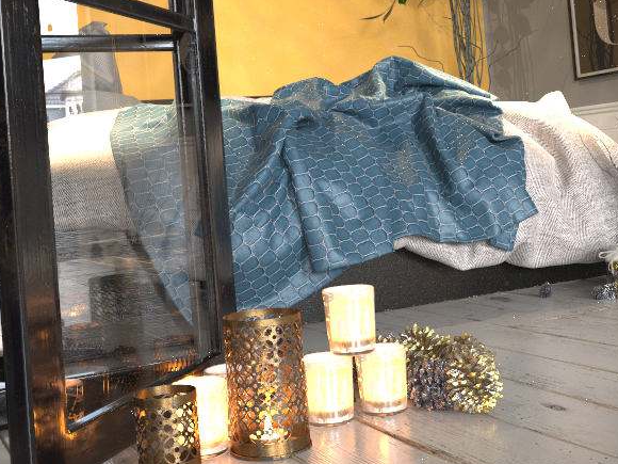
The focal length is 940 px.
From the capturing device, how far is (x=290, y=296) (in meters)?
2.29

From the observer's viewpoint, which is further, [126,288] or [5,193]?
[126,288]

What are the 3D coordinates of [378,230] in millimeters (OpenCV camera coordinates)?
(169, -4, 2283)

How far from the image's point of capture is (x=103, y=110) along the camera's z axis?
4.48 ft

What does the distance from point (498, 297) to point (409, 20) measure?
2762 mm

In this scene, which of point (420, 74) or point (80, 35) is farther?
point (420, 74)

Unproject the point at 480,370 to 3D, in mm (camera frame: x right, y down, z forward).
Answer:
(252, 202, 1411)

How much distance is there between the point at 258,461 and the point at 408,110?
4.94 ft

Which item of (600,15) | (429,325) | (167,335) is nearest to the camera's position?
(167,335)

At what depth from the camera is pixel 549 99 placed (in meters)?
2.85

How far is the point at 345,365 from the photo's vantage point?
1434 millimetres

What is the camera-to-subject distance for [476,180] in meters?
2.45

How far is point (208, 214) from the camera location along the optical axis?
1.68 meters

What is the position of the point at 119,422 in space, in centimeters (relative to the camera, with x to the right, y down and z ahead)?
(-26, 26, 136)

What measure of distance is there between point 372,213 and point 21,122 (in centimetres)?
125

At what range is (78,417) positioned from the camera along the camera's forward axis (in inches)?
50.3

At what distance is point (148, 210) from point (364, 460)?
20.0 inches

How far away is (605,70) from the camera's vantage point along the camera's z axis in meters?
4.43

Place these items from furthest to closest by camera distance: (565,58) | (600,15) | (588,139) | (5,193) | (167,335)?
1. (565,58)
2. (600,15)
3. (588,139)
4. (167,335)
5. (5,193)

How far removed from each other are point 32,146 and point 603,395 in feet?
3.06

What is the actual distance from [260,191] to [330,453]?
1.00m

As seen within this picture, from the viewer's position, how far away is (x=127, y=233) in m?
1.42
